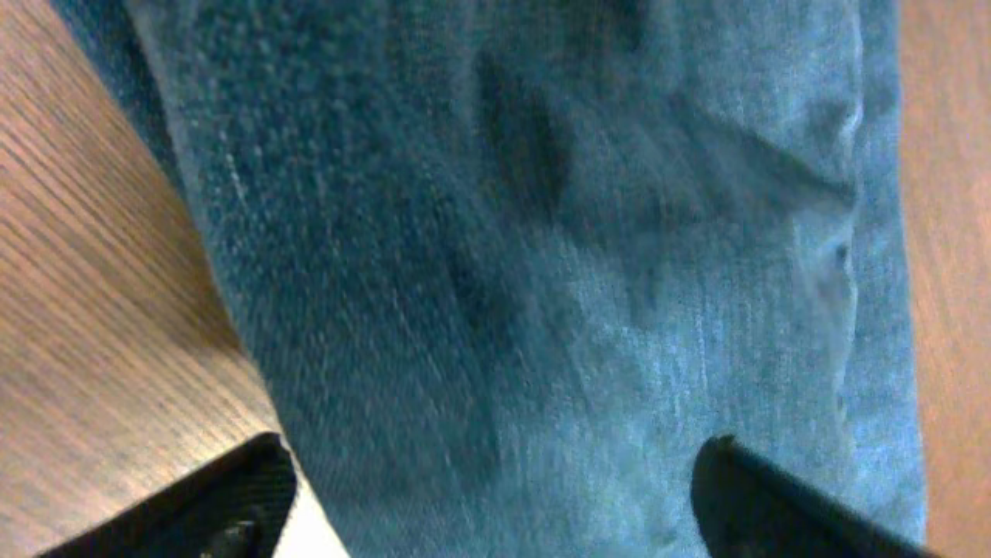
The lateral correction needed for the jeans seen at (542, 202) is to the right.
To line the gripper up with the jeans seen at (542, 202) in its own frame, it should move 1.1 cm right and 4.0 cm up.
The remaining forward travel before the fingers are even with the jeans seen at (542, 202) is 3.7 cm.
